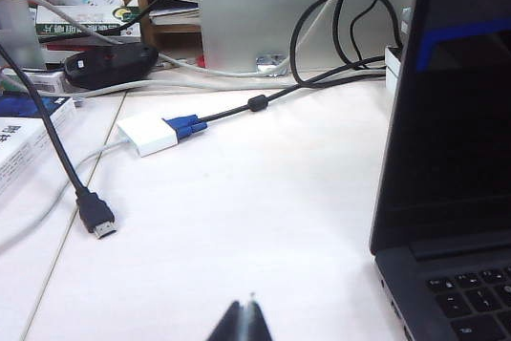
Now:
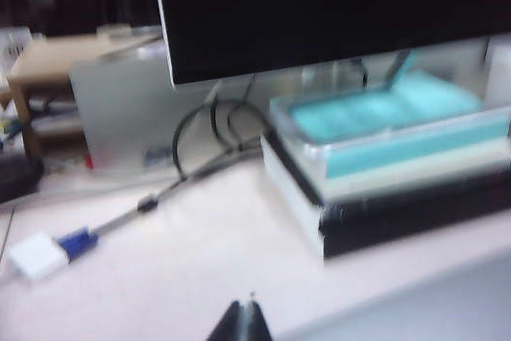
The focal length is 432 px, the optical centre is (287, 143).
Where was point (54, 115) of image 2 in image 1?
[172, 9]
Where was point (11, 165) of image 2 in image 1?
[127, 50]
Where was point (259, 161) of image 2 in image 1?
[379, 82]
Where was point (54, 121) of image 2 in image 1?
[172, 16]
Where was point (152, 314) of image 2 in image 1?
[259, 202]
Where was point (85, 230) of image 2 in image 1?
[194, 118]
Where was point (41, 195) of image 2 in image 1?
[153, 83]
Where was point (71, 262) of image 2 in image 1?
[178, 143]
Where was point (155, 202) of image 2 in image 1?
[265, 102]
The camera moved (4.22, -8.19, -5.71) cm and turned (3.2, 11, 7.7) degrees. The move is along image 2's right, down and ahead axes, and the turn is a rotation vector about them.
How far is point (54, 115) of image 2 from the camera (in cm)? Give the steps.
In image 1: (172, 9)
Lens distortion: small
Corrected for the turn = (172, 9) rotated by (-3.2, -11, -7.7) degrees = (63, 49)
Parallax in y = 49 - 115 = -66 px
Pixels from centre = 49 - 143 = -94 px
Depth = (focal length * move down - pixels from centre * move ahead) / parallax = (432 * (-8.19) - (-94) * (-5.71)) / (-66) = (-3538.08 - 536.74) / (-66) = -4074.82 / (-66) = 61.7 cm
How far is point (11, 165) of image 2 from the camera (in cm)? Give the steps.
In image 1: (127, 50)
Lens distortion: small
Corrected for the turn = (127, 50) rotated by (-3.2, -11, -7.7) degrees = (16, 97)
Parallax in y = 97 - 165 = -68 px
Pixels from centre = 97 - 143 = -46 px
Depth = (focal length * move down - pixels from centre * move ahead) / parallax = (432 * (-8.19) - (-46) * (-5.71)) / (-68) = (-3538.08 - 262.66) / (-68) = -3800.74 / (-68) = 55.9 cm
